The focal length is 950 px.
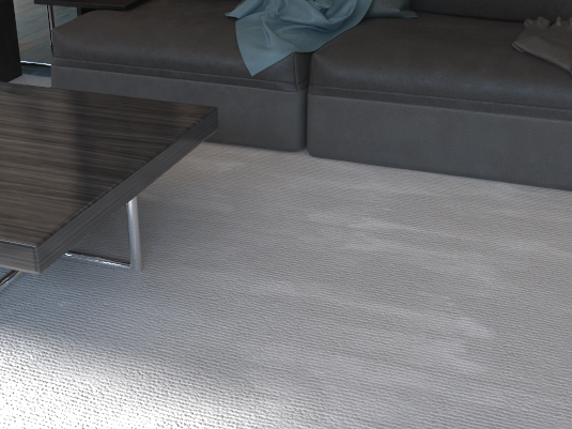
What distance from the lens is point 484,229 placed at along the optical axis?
2659 millimetres

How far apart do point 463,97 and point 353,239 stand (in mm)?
608

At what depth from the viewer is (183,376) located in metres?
2.06

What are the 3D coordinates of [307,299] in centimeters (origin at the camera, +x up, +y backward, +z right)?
(-20, -234, 5)

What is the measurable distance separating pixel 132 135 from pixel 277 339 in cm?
69

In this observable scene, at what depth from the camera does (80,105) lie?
106 inches

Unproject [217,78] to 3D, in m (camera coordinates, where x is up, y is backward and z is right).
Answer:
(0.46, -3.16, -0.23)

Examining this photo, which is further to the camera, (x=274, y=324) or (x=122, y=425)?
(x=274, y=324)

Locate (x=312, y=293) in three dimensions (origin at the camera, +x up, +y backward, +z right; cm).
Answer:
(-19, -236, 6)

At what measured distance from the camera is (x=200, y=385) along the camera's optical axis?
2028 mm

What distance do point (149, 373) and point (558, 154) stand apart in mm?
1445

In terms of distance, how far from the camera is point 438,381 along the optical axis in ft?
6.69

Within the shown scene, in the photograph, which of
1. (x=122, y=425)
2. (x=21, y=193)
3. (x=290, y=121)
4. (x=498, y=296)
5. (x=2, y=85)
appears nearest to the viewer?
(x=122, y=425)

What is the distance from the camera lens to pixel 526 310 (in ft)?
7.49

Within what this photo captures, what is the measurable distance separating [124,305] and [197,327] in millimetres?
205

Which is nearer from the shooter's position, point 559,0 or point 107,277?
point 107,277

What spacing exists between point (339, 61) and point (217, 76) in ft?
1.42

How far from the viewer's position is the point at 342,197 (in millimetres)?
2864

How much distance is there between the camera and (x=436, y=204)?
9.20 ft

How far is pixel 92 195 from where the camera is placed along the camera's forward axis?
7.03 feet

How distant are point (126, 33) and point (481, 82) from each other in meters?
1.25

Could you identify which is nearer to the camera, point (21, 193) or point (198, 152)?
point (21, 193)

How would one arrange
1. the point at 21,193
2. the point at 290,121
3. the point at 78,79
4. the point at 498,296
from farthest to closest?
the point at 78,79 → the point at 290,121 → the point at 498,296 → the point at 21,193
